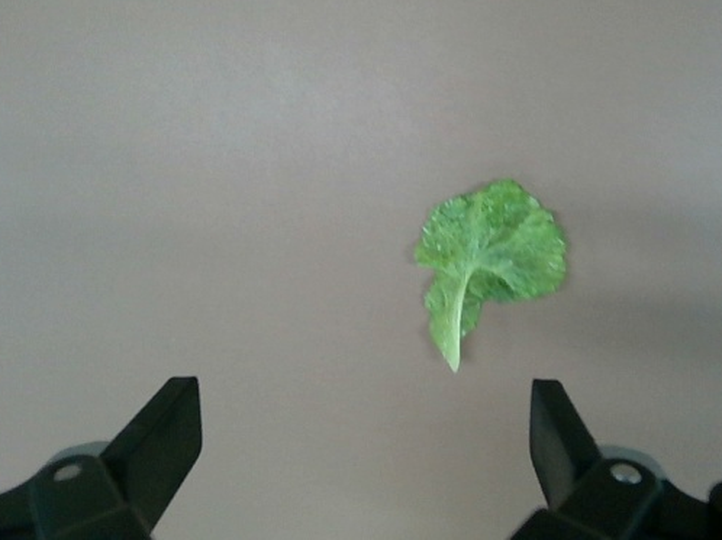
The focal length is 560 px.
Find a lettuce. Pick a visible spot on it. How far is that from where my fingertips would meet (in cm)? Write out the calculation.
Where the fingertips would meet: at (365, 411), depth ~ 16.4 cm
Lettuce: at (490, 256), depth ~ 49.9 cm
Ahead = object depth - fingertip depth = 49.9 - 16.4 = 33.5 cm
Right of the fingertips ~ 9.0 cm
Down from the fingertips ~ -1.1 cm
Total distance = sqrt(ahead**2 + right**2 + down**2) = sqrt(33.5**2 + 9.0**2 + (-1.1)**2) = 34.7 cm
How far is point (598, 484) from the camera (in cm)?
10.2
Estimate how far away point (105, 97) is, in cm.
55.6
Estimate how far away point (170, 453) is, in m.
0.132
